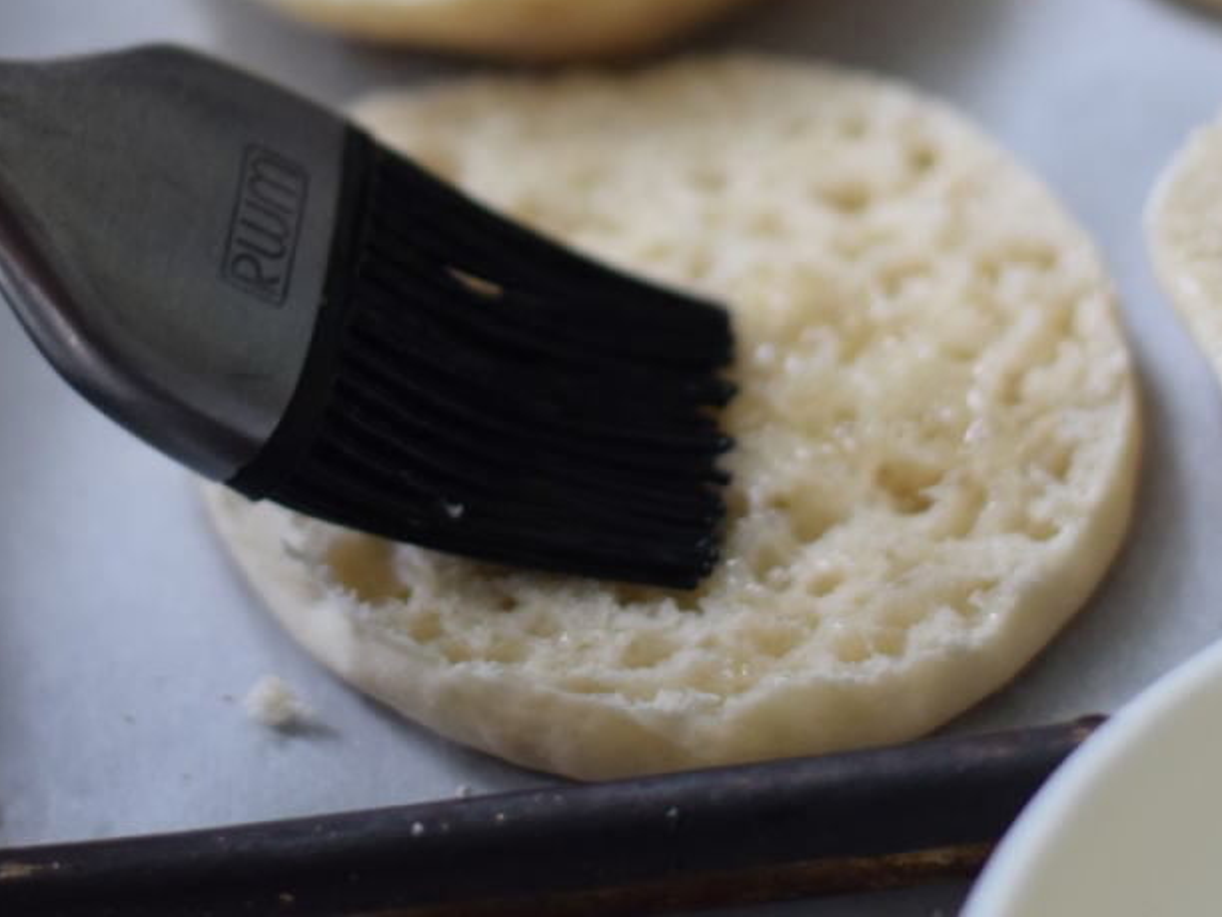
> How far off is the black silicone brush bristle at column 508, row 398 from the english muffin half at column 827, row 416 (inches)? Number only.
1.4
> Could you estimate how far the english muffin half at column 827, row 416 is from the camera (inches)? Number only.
12.7
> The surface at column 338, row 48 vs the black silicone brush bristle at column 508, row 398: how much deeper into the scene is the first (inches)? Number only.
3.0
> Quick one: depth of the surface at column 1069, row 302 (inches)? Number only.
13.1
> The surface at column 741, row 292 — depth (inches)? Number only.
13.2
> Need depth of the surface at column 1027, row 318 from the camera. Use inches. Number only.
13.0
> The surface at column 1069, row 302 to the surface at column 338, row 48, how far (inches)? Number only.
3.6
